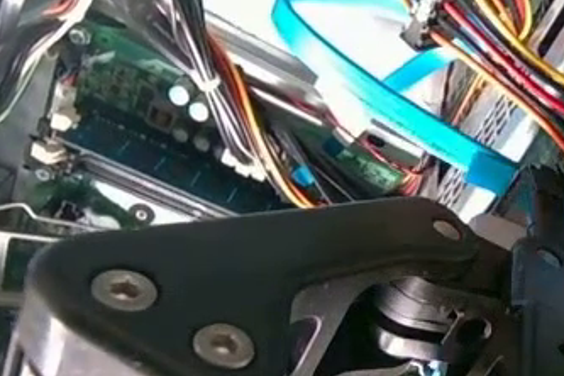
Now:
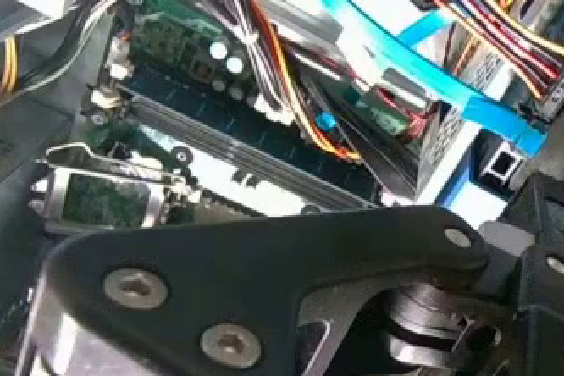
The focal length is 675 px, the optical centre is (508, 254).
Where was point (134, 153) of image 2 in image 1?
[87, 212]
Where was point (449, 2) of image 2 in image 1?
[452, 38]
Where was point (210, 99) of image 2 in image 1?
[171, 151]
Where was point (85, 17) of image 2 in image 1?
[23, 59]
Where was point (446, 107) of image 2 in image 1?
[444, 166]
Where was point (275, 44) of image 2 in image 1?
[240, 89]
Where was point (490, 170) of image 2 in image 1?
hidden
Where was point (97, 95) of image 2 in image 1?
[37, 149]
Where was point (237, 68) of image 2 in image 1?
[202, 115]
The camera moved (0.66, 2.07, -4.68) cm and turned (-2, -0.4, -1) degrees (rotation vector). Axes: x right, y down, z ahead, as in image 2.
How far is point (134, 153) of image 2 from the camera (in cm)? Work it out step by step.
Same point in image 1: (87, 212)
Lens distortion: small
With the camera's turn undone = (87, 212) rotated by (2, 0.4, 1) degrees = (93, 181)
Parallax in x = 93 - 134 = -41 px
Pixels from centre = 93 - 508 = -415 px
Depth = (focal length * move right - pixels from centre * move ahead) / parallax = (675 * 0.66 - (-415) * (-4.68)) / (-41) = (445.5 - 1942.2) / (-41) = -1496.7 / (-41) = 36.5 cm
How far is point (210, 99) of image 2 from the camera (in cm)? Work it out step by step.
Same point in image 1: (171, 151)
Lens distortion: small
With the camera's turn undone = (171, 151) rotated by (2, 0.4, 1) degrees = (177, 121)
Parallax in x = 177 - 210 = -33 px
Pixels from centre = 177 - 508 = -331 px
Depth = (focal length * move right - pixels from centre * move ahead) / parallax = (675 * 0.66 - (-331) * (-4.68)) / (-33) = (445.5 - 1549.08) / (-33) = -1103.58 / (-33) = 33.4 cm
